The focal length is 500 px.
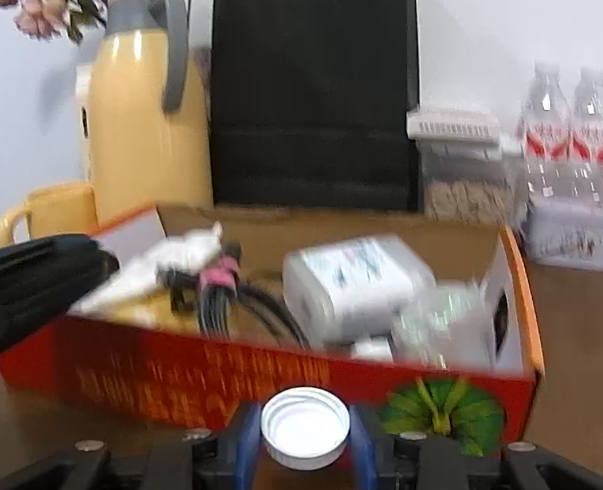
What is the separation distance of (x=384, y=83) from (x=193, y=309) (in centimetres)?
36.6

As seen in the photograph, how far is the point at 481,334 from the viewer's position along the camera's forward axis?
0.26m

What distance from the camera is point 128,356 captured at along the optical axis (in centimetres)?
23.7

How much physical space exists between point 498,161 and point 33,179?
2.814ft

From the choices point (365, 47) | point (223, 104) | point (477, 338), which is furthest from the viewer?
point (223, 104)

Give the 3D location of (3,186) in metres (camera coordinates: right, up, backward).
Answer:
(-0.647, 0.143, -0.946)

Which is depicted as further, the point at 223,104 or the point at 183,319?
the point at 223,104

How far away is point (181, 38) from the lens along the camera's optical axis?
448 mm

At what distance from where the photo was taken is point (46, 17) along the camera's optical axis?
1.738ft

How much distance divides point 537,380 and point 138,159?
440 mm

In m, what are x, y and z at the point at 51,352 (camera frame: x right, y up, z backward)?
(-0.145, -0.060, -0.259)

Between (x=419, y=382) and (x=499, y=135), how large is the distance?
364 mm

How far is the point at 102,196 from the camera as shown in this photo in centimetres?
52.8

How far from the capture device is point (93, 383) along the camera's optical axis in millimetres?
256

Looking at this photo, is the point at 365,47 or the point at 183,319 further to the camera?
the point at 365,47

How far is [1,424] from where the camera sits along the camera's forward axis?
0.826 feet

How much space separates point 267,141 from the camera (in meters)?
0.60

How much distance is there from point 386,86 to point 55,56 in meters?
0.64

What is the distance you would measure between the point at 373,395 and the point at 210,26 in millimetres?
651

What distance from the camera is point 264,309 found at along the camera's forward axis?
318 millimetres

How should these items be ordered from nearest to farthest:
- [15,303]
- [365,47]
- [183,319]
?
[15,303] < [183,319] < [365,47]

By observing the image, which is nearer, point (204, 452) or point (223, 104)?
point (204, 452)

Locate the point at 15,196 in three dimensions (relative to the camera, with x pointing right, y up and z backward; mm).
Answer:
(-608, 117, -938)
